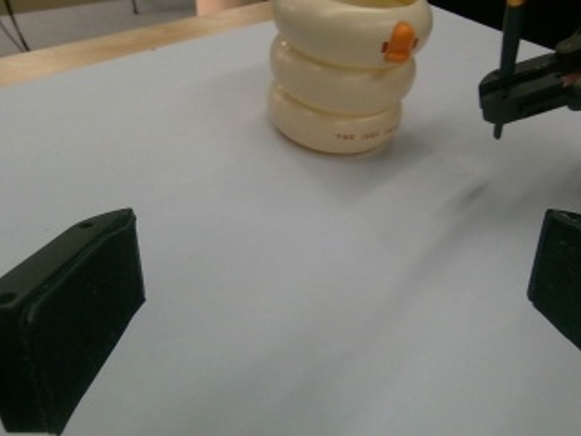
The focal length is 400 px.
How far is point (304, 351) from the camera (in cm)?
18.1
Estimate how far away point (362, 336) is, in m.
0.19
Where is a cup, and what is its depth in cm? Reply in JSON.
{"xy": [349, 82], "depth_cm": 24.2}
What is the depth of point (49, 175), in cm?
24.4
